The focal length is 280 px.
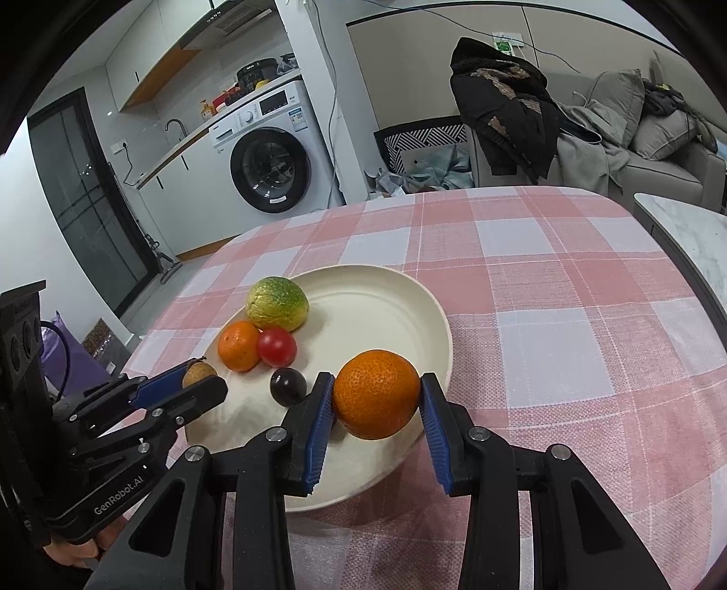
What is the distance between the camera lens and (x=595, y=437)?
105 mm

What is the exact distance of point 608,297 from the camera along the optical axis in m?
0.166

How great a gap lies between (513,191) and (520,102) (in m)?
0.641

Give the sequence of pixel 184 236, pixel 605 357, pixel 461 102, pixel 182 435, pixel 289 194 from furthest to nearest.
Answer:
pixel 184 236 → pixel 289 194 → pixel 461 102 → pixel 182 435 → pixel 605 357

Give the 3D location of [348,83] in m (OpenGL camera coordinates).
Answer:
(-0.142, 1.173, -1.055)

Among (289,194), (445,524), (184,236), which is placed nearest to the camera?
(445,524)

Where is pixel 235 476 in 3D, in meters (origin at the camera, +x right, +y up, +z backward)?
(-0.040, -0.046, -0.061)

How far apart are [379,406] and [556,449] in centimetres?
6.6

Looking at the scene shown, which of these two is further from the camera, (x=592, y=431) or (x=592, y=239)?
(x=592, y=239)

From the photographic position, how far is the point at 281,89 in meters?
0.926

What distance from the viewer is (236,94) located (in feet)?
3.679

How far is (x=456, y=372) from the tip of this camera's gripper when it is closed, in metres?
0.061

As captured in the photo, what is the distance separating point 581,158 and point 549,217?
29.90 inches

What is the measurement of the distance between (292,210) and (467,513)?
5.124ft

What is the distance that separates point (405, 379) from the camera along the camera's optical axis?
10.9 centimetres

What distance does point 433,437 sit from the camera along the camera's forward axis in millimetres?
88

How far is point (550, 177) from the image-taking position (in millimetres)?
767

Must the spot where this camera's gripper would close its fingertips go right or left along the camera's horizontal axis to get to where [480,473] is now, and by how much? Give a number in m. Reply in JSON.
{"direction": "right", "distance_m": 0.026}

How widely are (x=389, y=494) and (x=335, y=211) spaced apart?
407 millimetres

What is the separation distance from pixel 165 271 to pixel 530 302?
2.677 m

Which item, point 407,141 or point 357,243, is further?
point 407,141

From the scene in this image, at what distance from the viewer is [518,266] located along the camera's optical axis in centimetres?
22.0

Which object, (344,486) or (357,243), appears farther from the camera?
(357,243)

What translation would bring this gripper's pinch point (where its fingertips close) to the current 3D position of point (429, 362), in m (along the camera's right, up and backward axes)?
(0.031, 0.007, -0.036)

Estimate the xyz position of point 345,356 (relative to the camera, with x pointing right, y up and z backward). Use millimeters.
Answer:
(-22, -31, -195)

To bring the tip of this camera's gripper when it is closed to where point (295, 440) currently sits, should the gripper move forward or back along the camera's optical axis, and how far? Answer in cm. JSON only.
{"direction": "back", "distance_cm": 5.5}

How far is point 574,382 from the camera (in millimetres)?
134
